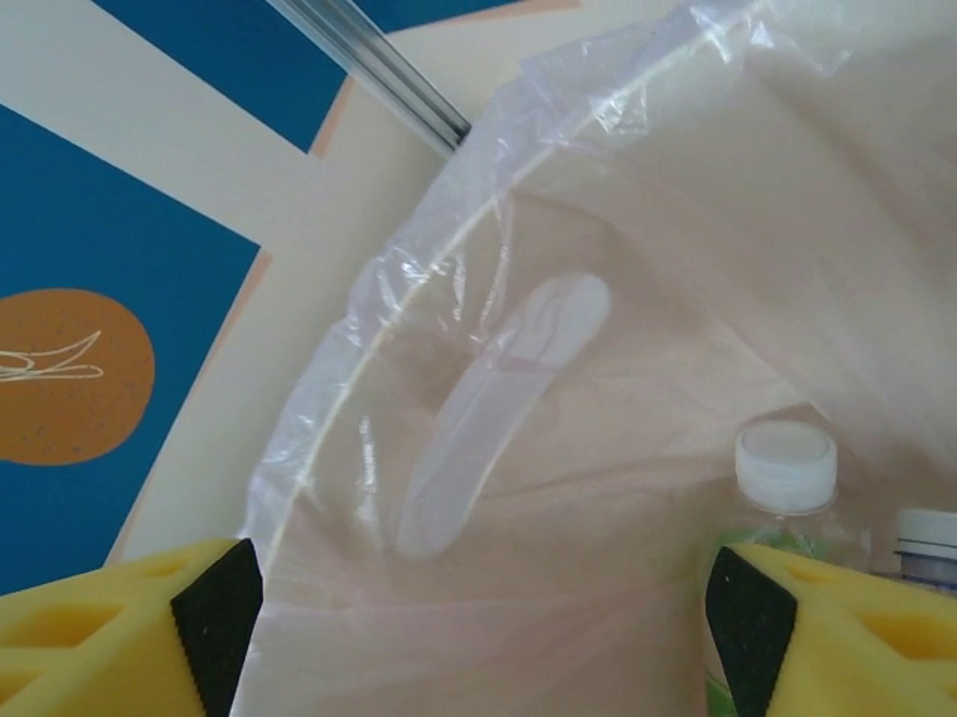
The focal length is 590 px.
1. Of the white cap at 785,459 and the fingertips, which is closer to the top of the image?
The white cap at 785,459
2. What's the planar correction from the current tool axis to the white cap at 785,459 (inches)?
4.2 inches right, 2.1 inches down
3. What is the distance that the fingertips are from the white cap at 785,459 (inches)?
6.2 inches
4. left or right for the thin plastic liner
Right
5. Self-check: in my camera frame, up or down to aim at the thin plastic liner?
Up
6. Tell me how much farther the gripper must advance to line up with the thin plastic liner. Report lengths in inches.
2.2 inches
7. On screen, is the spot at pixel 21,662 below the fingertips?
Yes
